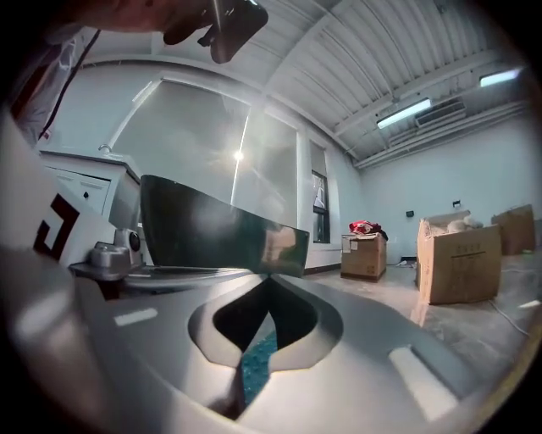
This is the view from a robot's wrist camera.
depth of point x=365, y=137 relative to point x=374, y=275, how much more Around 126 centimeters deeper.
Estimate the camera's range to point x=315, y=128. 234 centimeters.
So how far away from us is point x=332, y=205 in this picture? 230 centimeters.
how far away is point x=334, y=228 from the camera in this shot Maybe 218 centimeters.
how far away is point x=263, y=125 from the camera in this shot 189 centimeters or so.
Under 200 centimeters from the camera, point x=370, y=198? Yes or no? no
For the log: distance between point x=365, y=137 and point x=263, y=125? Around 237 centimeters, point to point.
